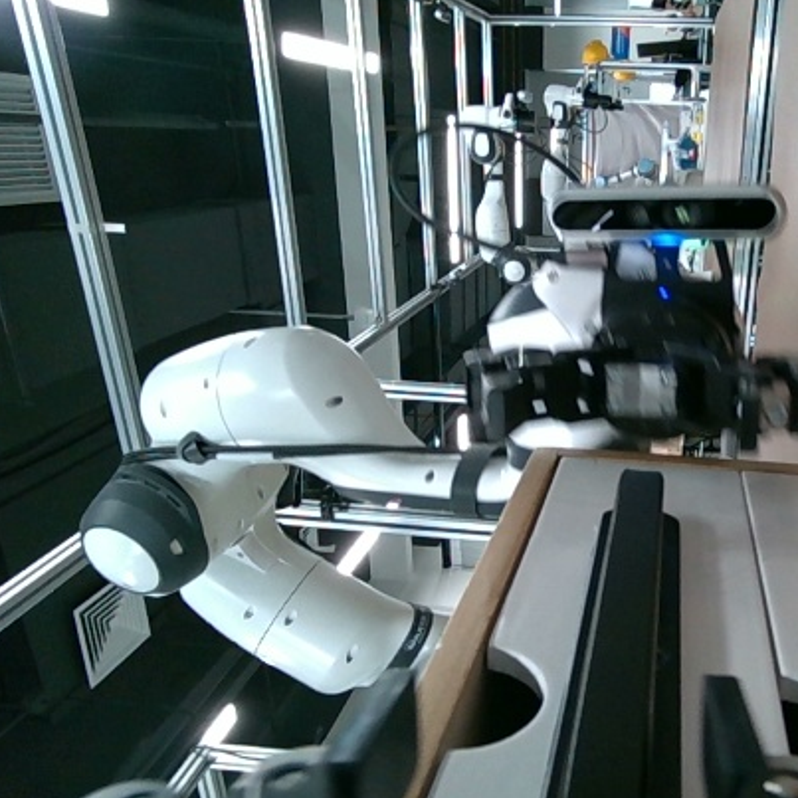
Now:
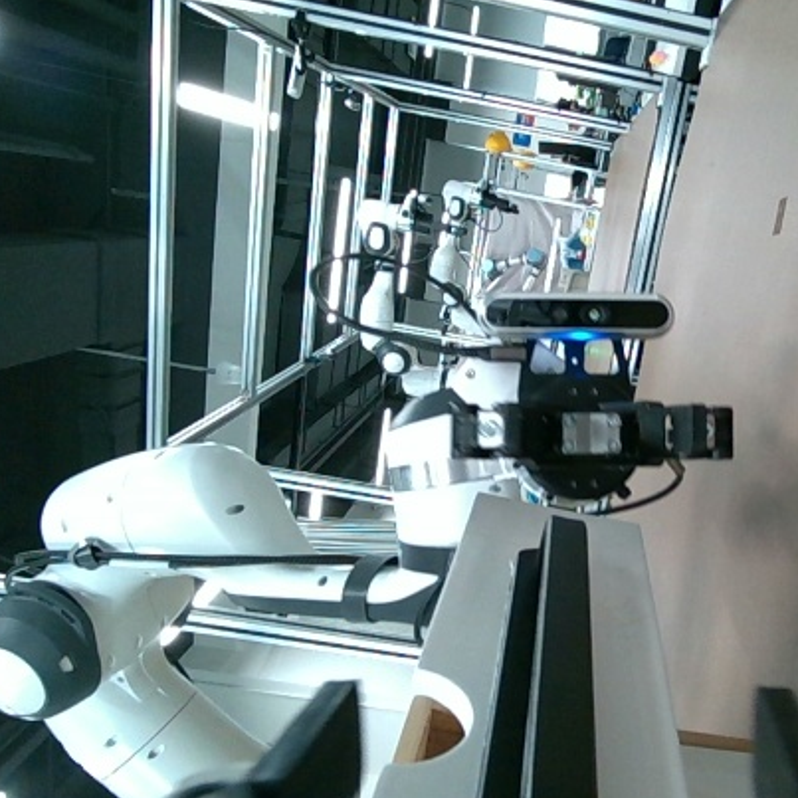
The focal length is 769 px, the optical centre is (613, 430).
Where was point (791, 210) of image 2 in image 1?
out of view
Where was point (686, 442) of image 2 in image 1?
moved
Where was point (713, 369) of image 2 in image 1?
out of view
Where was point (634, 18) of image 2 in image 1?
out of view
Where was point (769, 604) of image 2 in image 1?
out of view
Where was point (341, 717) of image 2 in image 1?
on the gripper
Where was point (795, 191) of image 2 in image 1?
out of view
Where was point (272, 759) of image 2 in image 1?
on the gripper
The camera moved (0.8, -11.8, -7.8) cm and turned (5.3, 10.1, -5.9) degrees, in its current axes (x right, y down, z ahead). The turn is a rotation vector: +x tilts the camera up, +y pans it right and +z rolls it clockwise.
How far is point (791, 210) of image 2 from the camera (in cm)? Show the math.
Match in image 1: out of view, so can't triangulate
Depth by eye ≈ 60.2 cm
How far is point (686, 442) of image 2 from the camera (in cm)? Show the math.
Match in image 1: it moved, so can't triangulate
Depth by eye ≈ 38.7 cm
